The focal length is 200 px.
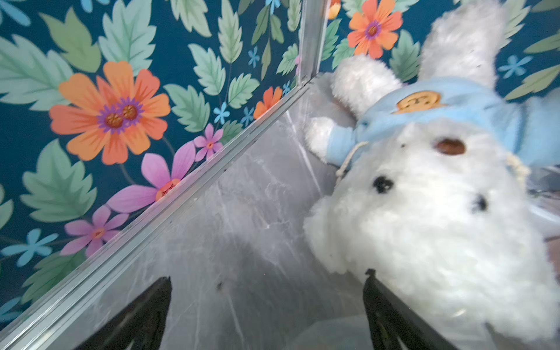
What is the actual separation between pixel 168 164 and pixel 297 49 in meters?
0.32

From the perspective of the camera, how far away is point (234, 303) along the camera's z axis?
160mm

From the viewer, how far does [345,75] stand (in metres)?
0.28

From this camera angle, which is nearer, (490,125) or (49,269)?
(490,125)

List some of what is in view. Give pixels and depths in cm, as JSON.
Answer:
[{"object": "bunny", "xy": [424, 227], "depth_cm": 10.9}]

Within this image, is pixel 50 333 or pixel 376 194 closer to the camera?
pixel 376 194

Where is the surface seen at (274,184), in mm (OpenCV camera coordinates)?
(4, 9, 235)

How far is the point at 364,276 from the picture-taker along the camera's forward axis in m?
0.13

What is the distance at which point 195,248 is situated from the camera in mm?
190

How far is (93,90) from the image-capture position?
0.17 m

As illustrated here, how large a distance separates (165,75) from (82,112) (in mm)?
85

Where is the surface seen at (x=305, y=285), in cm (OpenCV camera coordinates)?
(2.9, 8.7, 16.7)

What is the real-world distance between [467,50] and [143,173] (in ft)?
1.23

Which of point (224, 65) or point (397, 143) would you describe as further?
point (224, 65)

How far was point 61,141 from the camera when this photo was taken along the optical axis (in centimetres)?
17.1

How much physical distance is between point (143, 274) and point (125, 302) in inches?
0.85

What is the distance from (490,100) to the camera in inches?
5.75

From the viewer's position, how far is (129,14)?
0.17m
